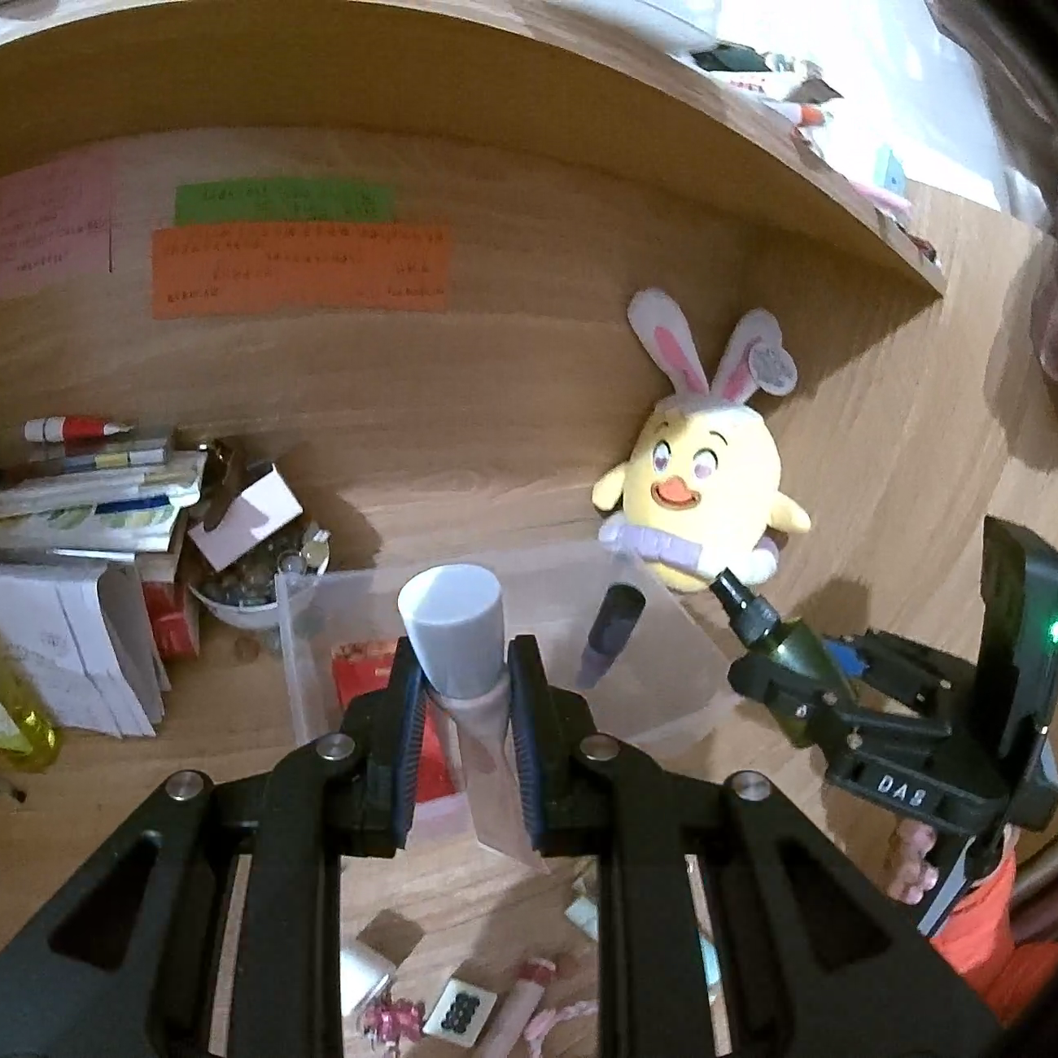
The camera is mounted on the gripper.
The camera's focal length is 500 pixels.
| the white cap seen at (x=449, y=608) width | 20mm |
| front-most of the white cap seen at (x=449, y=608), the red packet seen at (x=363, y=666) | the white cap |
| max dimension of the white cap seen at (x=449, y=608) | 30mm |
| distance between the red packet seen at (x=363, y=666) and the white cap seen at (x=449, y=608) | 220mm |
